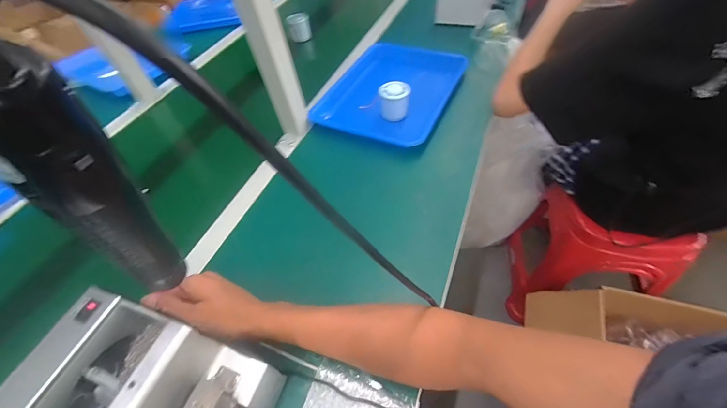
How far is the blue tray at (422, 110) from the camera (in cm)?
69.4
